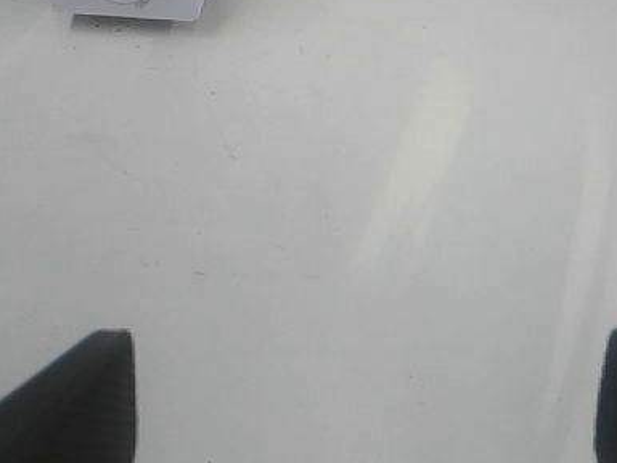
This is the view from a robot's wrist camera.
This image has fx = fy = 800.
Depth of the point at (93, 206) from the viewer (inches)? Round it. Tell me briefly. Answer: The range from the camera to the point at (93, 206) is 18 in.
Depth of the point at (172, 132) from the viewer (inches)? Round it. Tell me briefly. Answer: The range from the camera to the point at (172, 132) is 19 in.
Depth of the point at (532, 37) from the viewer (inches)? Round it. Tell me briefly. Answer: The range from the camera to the point at (532, 37) is 21 in.
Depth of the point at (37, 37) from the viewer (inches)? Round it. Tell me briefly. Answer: The range from the camera to the point at (37, 37) is 21 in.
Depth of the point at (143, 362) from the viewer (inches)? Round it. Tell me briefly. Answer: The range from the camera to the point at (143, 362) is 15 in.
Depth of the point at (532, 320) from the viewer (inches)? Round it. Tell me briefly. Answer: The range from the camera to the point at (532, 320) is 16 in.
